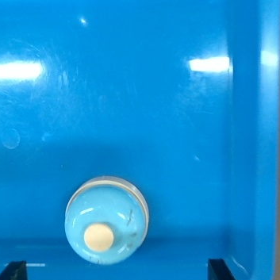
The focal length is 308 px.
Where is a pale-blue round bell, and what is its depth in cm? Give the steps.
Location: (106, 220)
Opposite edges: (106, 176), (106, 265)
Span in the image = 265 - 176 = 89 px
Physical span ~ 6.5 cm
Depth = focal length * physical span / span in the image = 308 * 6.5 / 89 = 22.5 cm
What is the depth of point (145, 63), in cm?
22.9
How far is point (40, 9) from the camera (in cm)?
22.7
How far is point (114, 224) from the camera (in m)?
0.21
